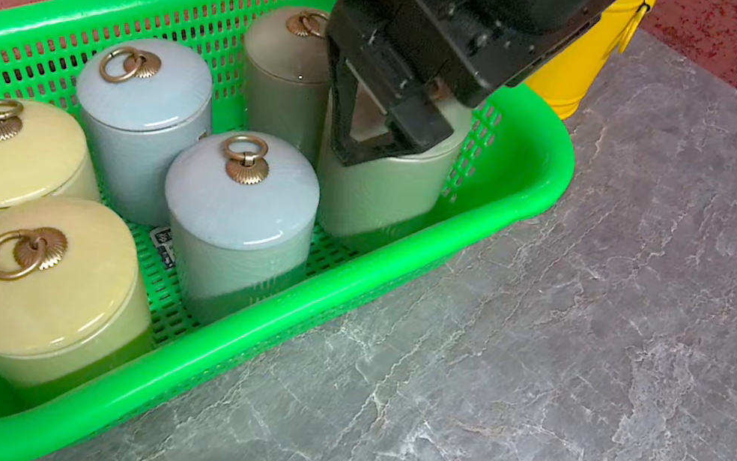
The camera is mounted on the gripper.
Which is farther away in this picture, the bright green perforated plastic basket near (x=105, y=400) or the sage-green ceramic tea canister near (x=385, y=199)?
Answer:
the sage-green ceramic tea canister
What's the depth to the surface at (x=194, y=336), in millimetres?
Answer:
187 mm
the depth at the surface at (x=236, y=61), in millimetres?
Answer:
401 mm
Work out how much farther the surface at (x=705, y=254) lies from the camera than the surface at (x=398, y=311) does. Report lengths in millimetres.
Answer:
97 mm
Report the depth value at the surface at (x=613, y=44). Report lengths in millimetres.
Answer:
465 mm
